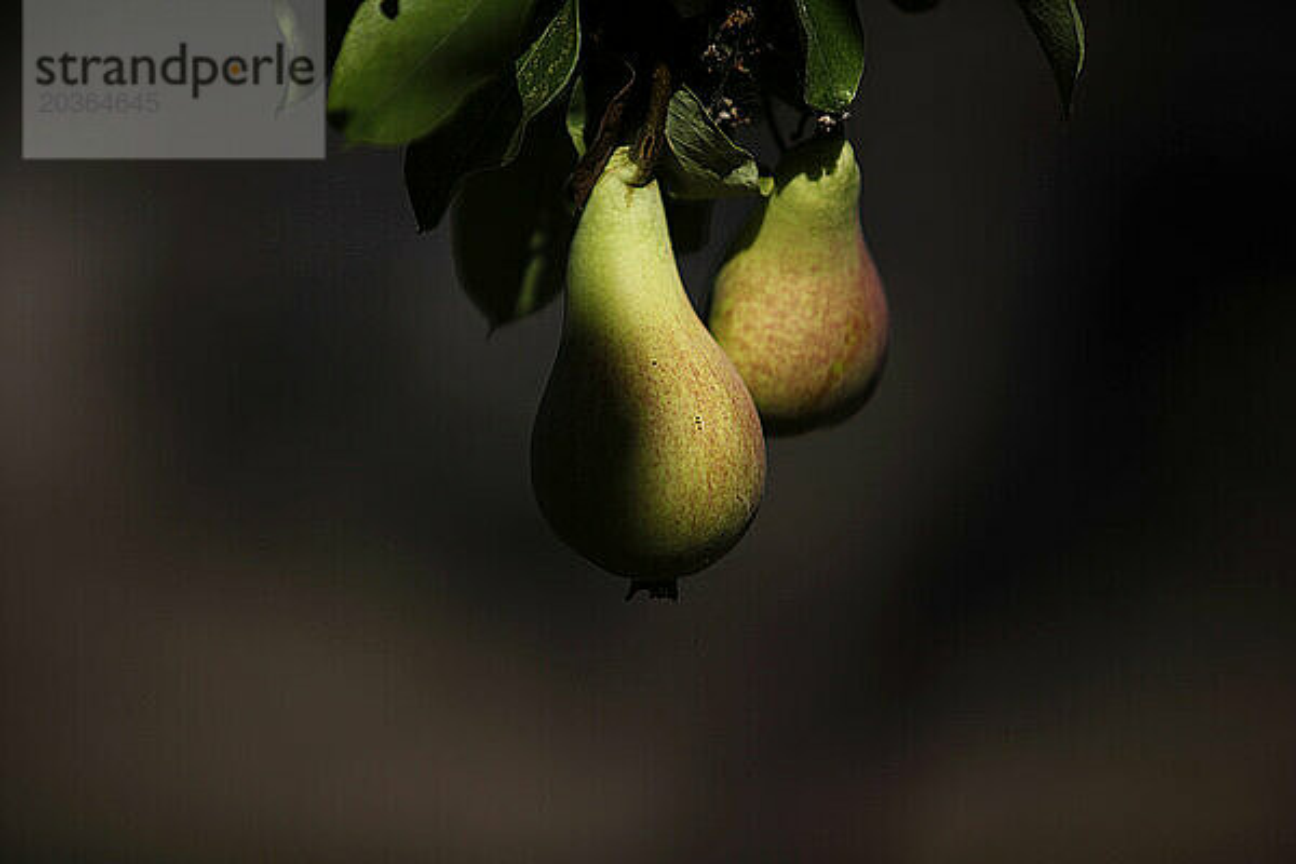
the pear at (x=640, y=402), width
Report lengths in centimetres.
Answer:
Best guess: 5.0 cm.
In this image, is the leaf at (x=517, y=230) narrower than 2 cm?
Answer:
No.
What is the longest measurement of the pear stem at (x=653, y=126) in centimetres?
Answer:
Around 2.9 cm long.
